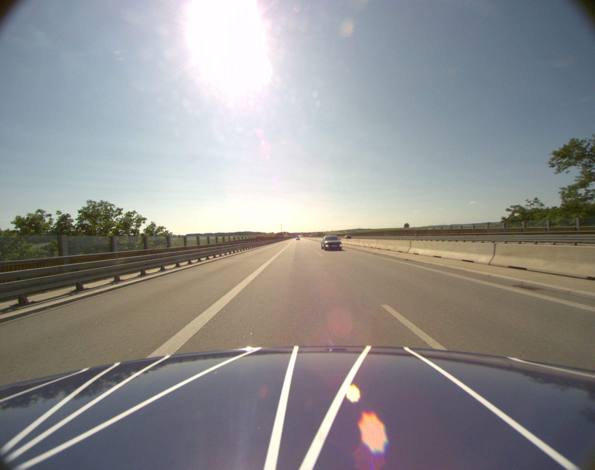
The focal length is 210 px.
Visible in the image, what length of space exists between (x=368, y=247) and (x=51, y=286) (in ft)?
70.9

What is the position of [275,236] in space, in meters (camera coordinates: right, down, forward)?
(-7.49, 0.56, 71.74)

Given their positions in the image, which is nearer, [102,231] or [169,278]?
[169,278]

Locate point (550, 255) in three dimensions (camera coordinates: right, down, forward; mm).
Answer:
(7441, 613, 6293)

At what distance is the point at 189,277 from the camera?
30.8 feet

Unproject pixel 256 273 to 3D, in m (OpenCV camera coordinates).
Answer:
(-1.90, 1.79, 9.81)

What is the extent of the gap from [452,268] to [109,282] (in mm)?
13763

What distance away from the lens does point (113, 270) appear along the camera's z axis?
899cm

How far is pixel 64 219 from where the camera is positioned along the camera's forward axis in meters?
14.9

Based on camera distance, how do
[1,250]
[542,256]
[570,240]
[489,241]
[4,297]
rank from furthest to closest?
[489,241], [570,240], [1,250], [542,256], [4,297]

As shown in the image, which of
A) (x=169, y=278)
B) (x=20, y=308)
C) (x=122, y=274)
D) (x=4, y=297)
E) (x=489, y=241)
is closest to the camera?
(x=4, y=297)

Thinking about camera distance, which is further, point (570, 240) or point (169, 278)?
point (570, 240)

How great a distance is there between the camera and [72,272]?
627 centimetres

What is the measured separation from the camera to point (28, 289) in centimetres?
502

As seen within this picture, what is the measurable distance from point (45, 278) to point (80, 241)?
1284cm

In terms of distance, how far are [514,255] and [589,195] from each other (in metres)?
24.1

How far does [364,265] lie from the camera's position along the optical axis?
11.2 metres

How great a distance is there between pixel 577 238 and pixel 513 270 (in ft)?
52.2

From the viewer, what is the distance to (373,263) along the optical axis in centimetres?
1186

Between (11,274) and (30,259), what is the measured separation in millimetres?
14676

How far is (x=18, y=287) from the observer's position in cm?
592

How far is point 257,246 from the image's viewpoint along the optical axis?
34.4m

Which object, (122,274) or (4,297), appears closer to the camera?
(4,297)
